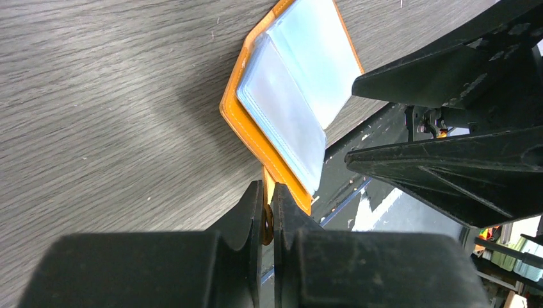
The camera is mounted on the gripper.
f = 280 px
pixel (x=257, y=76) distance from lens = 0.150 m.
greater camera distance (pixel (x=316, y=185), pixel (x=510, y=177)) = Pixel (x=316, y=185).
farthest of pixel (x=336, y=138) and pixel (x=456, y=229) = Pixel (x=456, y=229).
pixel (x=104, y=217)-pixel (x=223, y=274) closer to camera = Pixel (x=223, y=274).
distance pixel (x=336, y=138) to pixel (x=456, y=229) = 0.534 m.
